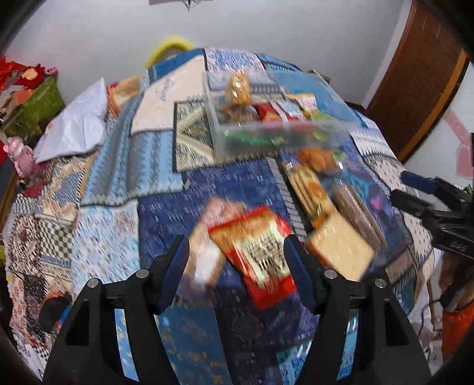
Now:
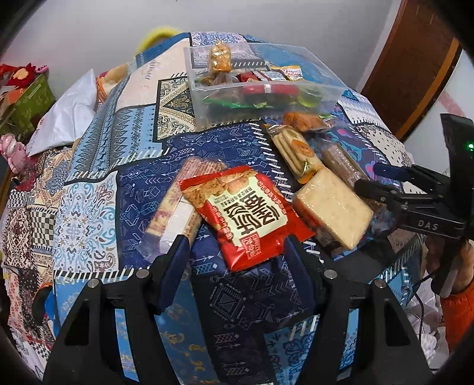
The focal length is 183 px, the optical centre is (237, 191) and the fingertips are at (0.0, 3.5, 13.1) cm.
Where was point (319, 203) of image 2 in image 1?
[329, 246]
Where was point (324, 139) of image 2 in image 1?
[335, 178]
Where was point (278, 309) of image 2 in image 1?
[289, 332]
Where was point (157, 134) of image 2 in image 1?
[176, 165]
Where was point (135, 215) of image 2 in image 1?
[160, 248]
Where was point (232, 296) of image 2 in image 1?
[251, 322]
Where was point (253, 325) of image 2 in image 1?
[267, 345]
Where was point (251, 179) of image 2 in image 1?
[271, 223]
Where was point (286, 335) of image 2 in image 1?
[295, 353]
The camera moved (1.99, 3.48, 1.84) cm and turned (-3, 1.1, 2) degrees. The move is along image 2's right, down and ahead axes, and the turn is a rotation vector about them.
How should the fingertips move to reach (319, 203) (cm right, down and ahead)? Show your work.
In image 1: (329, 246)
Lens distortion: too large to triangulate
Estimated depth: about 15.0 cm
Right of the camera: about 7.3 cm
Down from the camera: about 1.1 cm
Offset = (right, down, depth) - fingertips = (7.3, 1.1, 15.0) - (0.0, 3.5, 13.1) = (7.3, -2.4, 1.9) cm
Between the fingers? no
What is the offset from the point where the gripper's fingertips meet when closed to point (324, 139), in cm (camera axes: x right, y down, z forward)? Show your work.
In image 1: (335, 178)
Lens distortion: too large to triangulate
Estimated depth: about 25.4 cm
Right of the camera: about 13.5 cm
Down from the camera: about -8.0 cm
Offset = (right, down, depth) - fingertips = (13.5, -8.0, 25.4) - (0.0, 3.5, 13.1) = (13.5, -11.5, 12.3) cm
Between the fingers? no
